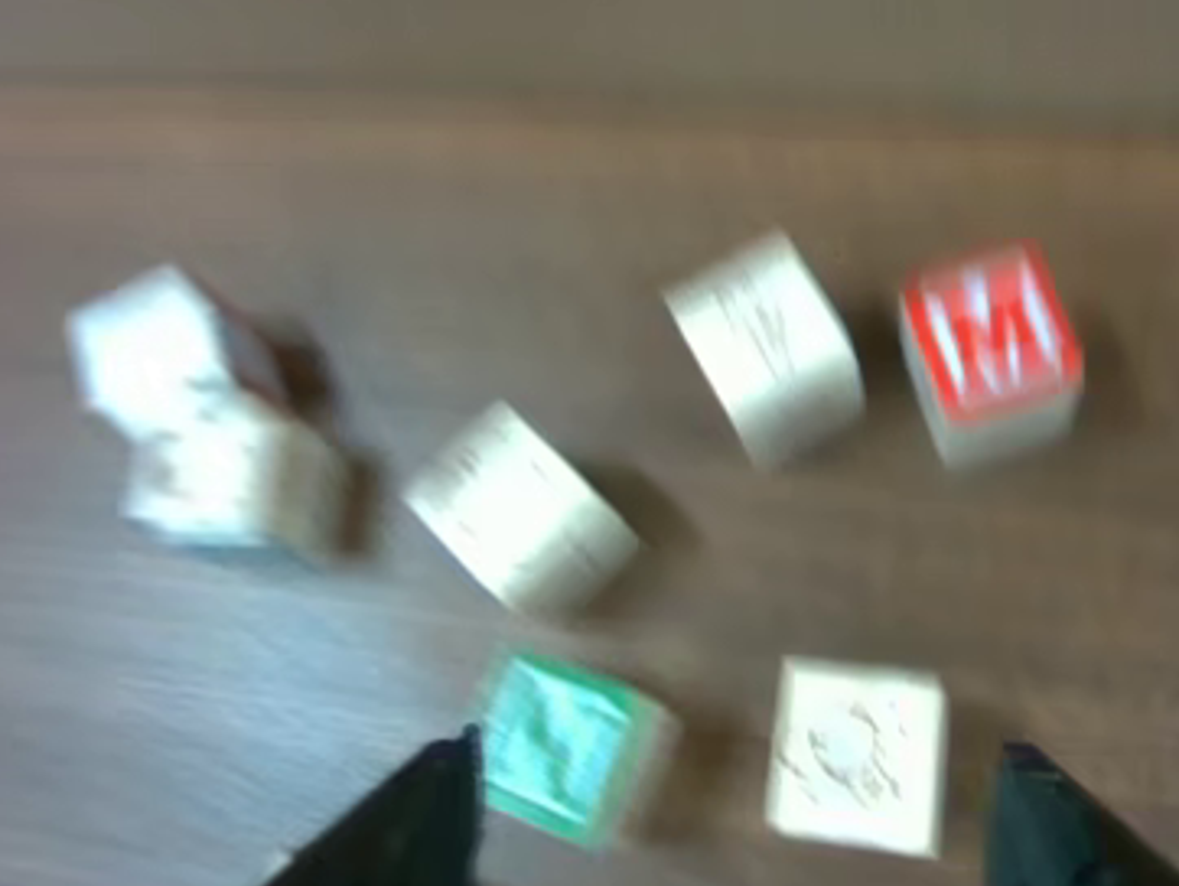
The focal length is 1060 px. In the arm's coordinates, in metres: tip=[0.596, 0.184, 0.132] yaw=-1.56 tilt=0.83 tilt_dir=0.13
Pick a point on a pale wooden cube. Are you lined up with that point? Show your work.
Pale wooden cube: pixel (753, 311)
Where the gripper would land if lowered vertically: (815, 818)
Error right in the image ≈ -0.011 m
Error up in the image ≈ 0.107 m
Image right, in the arm's axes = (cos(yaw), sin(yaw)) = (cos(-1.56), sin(-1.56)) = (0.011, -1.000)
Image up, in the arm's axes = (-sin(yaw), cos(yaw)) = (1.000, 0.011)
Move = error right * image right + error up * image up = -0.011 * (0.011, -1.000) + 0.107 * (1.000, 0.011) = (0.107, 0.012) m
New position = tip + move = (0.596, 0.184) + (0.107, 0.012) = (0.703, 0.196) m
Distance to move = sqrt(0.107^2 + 0.012^2) = 0.108 m
Lined up (within 0.02 m)? 0.108 >= 0.02, so no
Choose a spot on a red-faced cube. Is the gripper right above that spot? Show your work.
Red-faced cube: pixel (991, 353)
Where the gripper would land if lowered vertically: (815, 818)
Error right in the image ≈ 0.040 m
Error up in the image ≈ 0.093 m
Image right, in the arm's axes = (cos(yaw), sin(yaw)) = (cos(-1.56), sin(-1.56)) = (0.011, -1.000)
Image up, in the arm's axes = (-sin(yaw), cos(yaw)) = (1.000, 0.011)
Move = error right * image right + error up * image up = 0.040 * (0.011, -1.000) + 0.093 * (1.000, 0.011) = (0.093, -0.039) m
New position = tip + move = (0.596, 0.184) + (0.093, -0.039) = (0.689, 0.145) m
Distance to move = sqrt(0.093^2 + (-0.039)^2) = 0.101 m
Lined up (within 0.02 m)? 0.101 >= 0.02, so no
